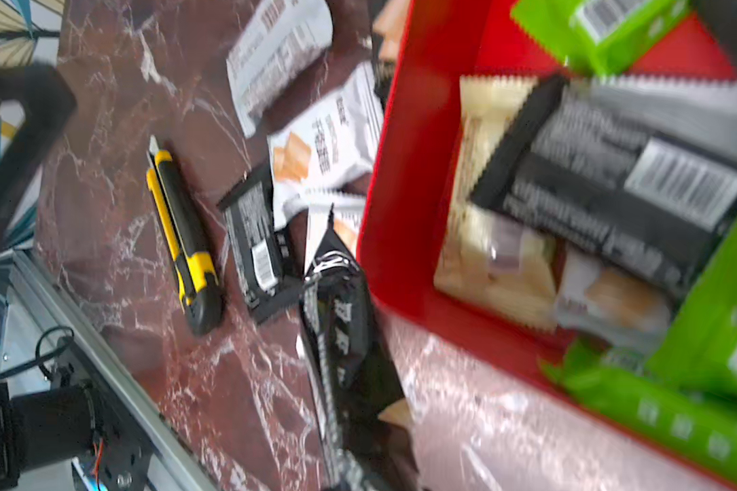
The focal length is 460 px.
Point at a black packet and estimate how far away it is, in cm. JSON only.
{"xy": [589, 175], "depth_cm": 15.3}
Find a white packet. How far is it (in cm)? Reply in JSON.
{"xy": [285, 37], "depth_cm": 26.6}
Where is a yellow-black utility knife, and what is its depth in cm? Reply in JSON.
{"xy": [186, 234], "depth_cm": 33.2}
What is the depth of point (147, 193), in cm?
40.1
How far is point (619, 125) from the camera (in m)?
0.149
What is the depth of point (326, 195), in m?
0.254
